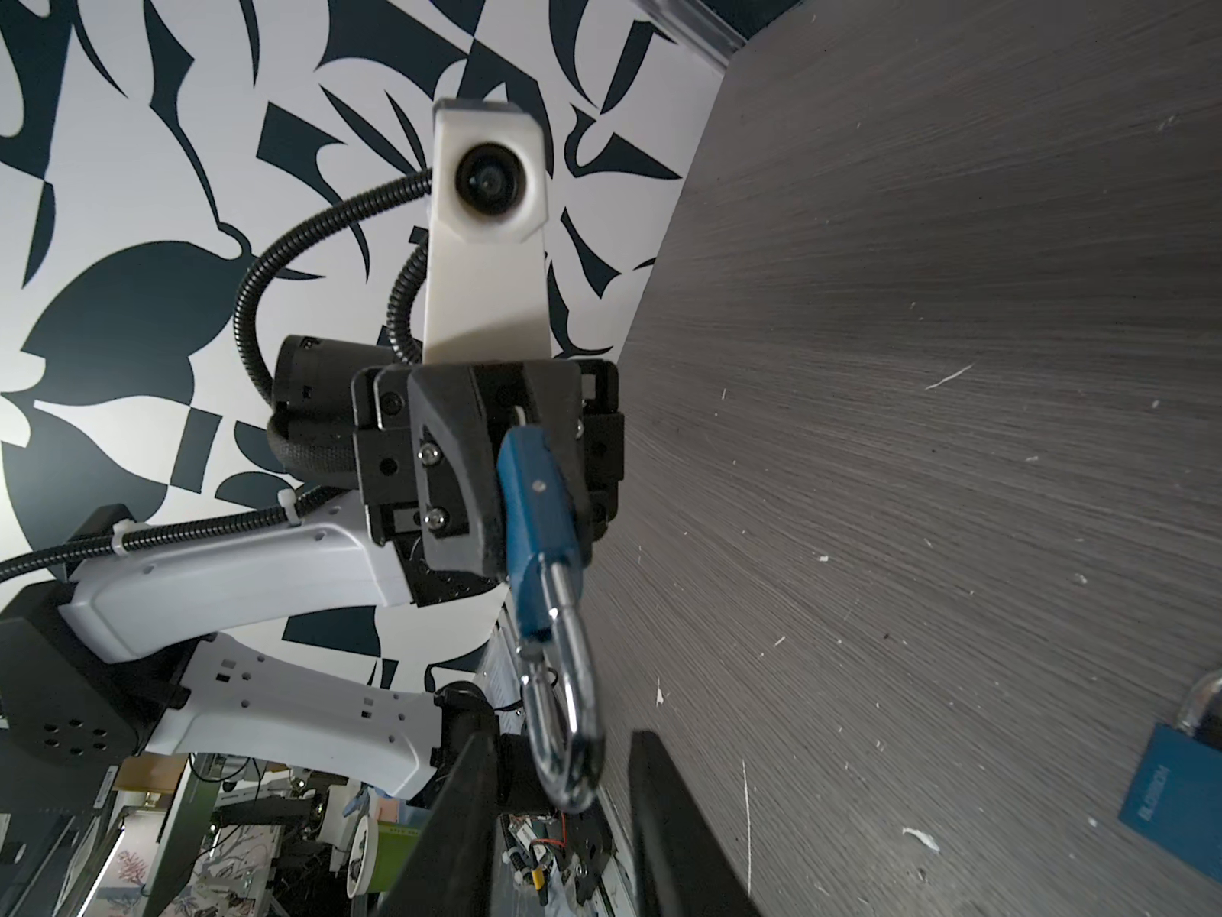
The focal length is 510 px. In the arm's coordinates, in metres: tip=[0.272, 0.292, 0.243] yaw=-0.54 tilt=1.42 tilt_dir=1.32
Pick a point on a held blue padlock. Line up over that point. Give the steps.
Held blue padlock: pixel (534, 508)
Where the gripper would land: (1148, 866)
Offset right in the image ≈ 0.015 m, ignoring height (the point only appears left of the landing spot because of the viewpoint)
Offset up in the image ≈ 0.039 m
Image right, in the arm's axes = (cos(yaw), sin(yaw)) = (cos(-0.54), sin(-0.54)) = (0.858, -0.514)
Image up, in the arm's axes = (-sin(yaw), cos(yaw)) = (0.514, 0.858)
Move = offset right * image right + offset up * image up = 0.015 * (0.858, -0.514) + 0.039 * (0.514, 0.858) = (0.033, 0.026) m
New position = tip + move = (0.272, 0.292) + (0.033, 0.026) = (0.305, 0.318) m
Distance to move = sqrt(0.033^2 + 0.026^2) = 0.042 m
Lined up before the move (within 0.02 m)? 0.042 >= 0.02, so no
